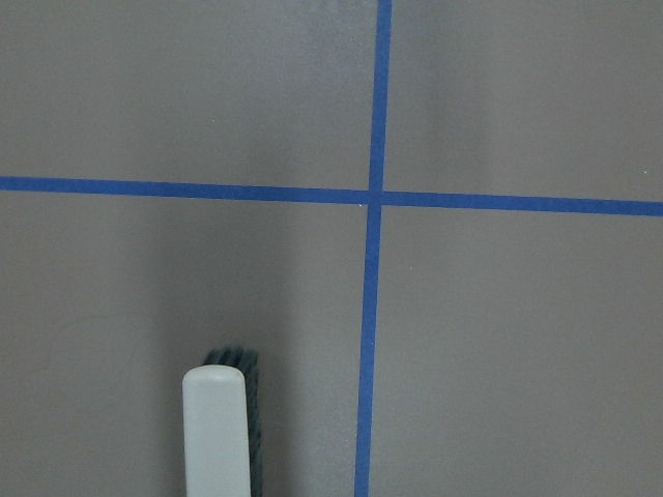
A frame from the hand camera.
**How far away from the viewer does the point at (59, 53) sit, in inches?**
13.4 inches.

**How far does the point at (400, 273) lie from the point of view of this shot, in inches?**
13.3 inches.

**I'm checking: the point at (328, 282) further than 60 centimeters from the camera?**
No.

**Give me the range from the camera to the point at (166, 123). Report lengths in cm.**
34.0 centimeters.

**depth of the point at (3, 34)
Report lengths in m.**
0.341 meters.

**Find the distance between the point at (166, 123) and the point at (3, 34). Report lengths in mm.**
134 millimeters.

